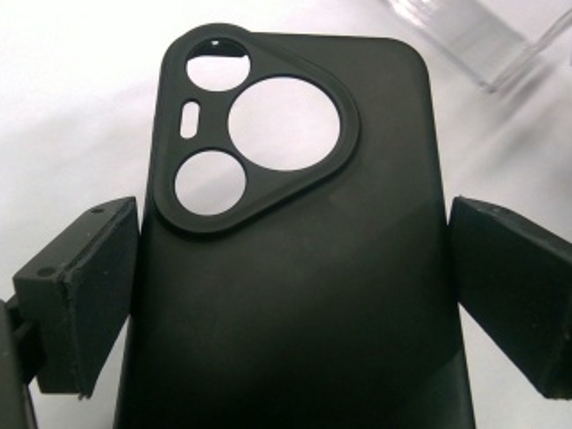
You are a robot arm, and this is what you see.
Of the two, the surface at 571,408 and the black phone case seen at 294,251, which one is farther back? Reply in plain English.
In terms of distance to the camera, between the surface at 571,408 and the black phone case seen at 294,251 the larger belongs to the surface at 571,408.
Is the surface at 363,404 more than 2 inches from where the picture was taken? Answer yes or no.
yes
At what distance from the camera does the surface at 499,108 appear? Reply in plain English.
The z-distance from the camera to the surface at 499,108 is 11.2 inches.
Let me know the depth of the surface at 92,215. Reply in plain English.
The image puts the surface at 92,215 at a depth of 3.1 inches.
